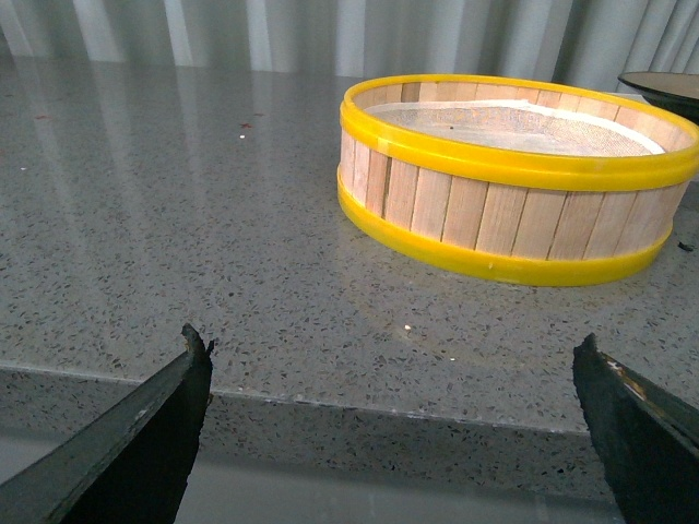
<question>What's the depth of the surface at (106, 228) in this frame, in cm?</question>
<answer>25.7 cm</answer>
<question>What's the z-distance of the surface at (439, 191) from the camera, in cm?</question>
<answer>21.5 cm</answer>
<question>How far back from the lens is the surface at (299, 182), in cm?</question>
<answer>32.8 cm</answer>
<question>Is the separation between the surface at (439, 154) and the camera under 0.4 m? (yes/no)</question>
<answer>Yes</answer>
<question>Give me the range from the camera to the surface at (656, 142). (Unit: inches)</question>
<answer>11.3 in</answer>
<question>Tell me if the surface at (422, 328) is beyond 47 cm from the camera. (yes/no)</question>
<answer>No</answer>
